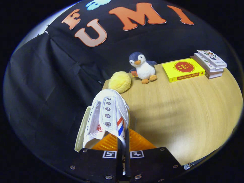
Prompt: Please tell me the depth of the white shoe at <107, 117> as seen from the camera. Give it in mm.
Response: Close to 131 mm.

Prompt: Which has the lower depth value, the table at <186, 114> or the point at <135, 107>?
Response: That's the table at <186, 114>.

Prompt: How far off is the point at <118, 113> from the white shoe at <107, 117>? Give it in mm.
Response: It's about 21 mm.

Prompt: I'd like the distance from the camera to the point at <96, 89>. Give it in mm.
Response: 1071 mm or so.

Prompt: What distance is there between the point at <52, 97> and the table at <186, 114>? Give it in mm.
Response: Around 1060 mm, point to point.

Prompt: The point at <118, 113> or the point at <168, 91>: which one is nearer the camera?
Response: I'd say the point at <118, 113>.

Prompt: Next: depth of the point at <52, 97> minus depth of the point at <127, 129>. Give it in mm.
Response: I'd say 494 mm.

